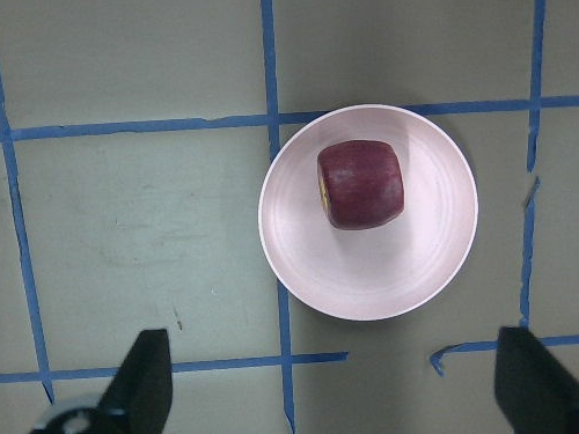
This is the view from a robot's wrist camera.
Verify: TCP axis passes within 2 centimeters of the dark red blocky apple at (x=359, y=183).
No
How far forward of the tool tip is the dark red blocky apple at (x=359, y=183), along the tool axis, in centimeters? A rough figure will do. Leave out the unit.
27
